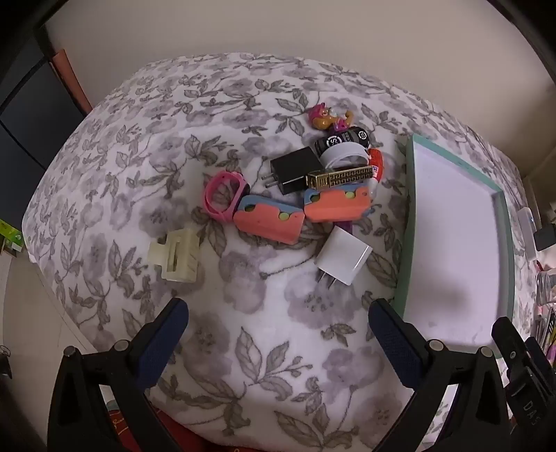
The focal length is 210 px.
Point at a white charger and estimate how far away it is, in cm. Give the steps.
Location: (342, 256)
Endpoints: (330, 275), (354, 236)
Size in the image = √((354 - 330)² + (275 - 236)²) = 46 px
Real size ≈ 4.2 cm
Distance = focal length × real size / size in the image = 210 × 4.2 / 46 = 19.2 cm
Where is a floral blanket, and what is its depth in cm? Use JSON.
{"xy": [278, 363], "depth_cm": 18.4}
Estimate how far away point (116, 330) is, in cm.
19.0
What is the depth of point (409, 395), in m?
0.159
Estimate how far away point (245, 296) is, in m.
0.208
